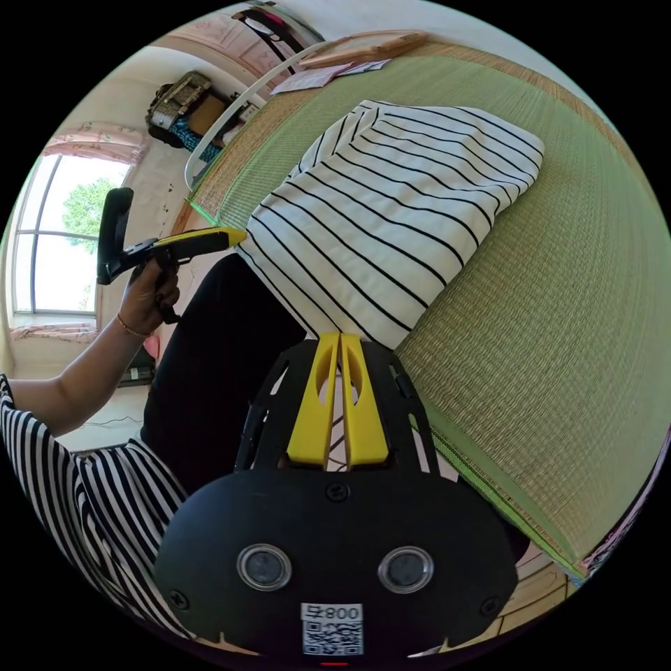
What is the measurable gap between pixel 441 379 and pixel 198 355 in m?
0.308

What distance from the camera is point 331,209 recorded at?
200 millimetres

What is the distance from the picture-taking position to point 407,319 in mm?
164

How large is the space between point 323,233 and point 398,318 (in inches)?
4.89

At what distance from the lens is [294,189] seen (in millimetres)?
221

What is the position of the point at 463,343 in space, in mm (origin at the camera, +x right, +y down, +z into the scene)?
(115, 2, 162)

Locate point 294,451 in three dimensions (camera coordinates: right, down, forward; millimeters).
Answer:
(-15, 37, 60)

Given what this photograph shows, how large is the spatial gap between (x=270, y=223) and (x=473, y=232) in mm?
240

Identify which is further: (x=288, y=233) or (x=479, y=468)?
(x=288, y=233)

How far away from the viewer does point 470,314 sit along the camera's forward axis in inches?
6.30

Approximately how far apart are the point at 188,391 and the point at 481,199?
413mm

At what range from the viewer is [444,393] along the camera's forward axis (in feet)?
0.543

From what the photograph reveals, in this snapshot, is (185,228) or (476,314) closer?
(476,314)

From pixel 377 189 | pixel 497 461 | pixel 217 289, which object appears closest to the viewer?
pixel 497 461

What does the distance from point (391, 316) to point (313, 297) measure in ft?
0.269

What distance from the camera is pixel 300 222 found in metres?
0.209

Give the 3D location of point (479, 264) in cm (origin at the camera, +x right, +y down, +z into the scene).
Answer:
(13.7, -7.6, 15.7)

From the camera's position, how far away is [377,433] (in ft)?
0.221

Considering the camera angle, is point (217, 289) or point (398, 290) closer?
point (398, 290)

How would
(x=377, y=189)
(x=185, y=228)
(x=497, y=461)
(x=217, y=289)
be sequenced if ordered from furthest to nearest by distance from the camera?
(x=185, y=228), (x=217, y=289), (x=377, y=189), (x=497, y=461)

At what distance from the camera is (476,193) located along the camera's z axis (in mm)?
126

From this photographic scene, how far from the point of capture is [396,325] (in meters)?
0.166

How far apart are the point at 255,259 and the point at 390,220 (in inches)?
6.81
